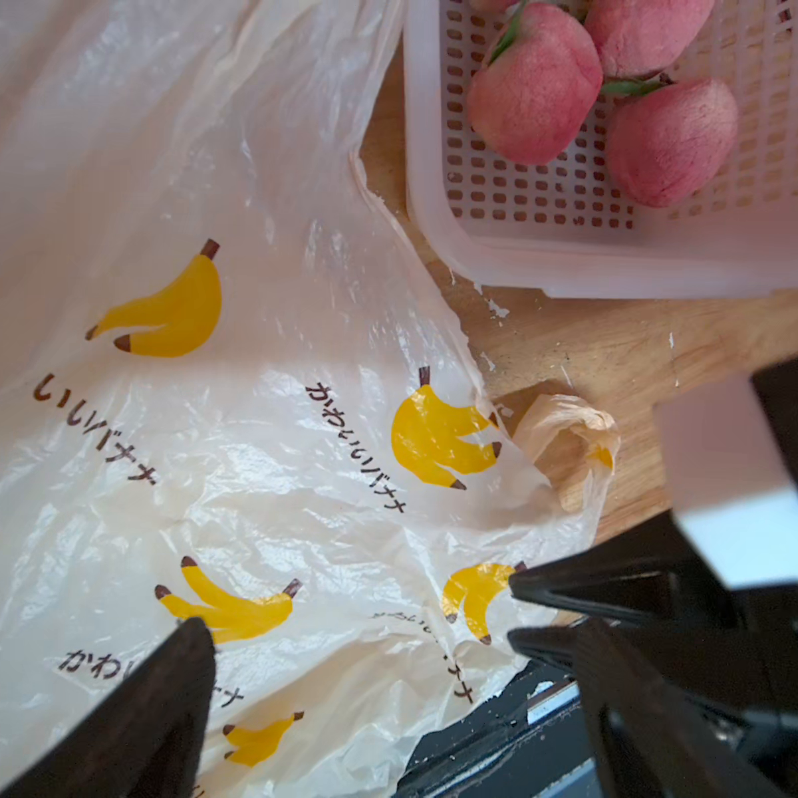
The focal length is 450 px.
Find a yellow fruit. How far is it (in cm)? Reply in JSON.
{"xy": [432, 425], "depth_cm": 25.5}
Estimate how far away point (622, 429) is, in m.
0.347
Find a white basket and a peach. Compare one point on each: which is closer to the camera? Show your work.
White basket: at (542, 228), depth ≈ 29.6 cm
Peach: at (538, 81), depth ≈ 22.6 cm
Comparison: 22.6 < 29.6
Closer: peach
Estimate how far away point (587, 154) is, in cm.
30.3
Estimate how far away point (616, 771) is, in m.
0.081
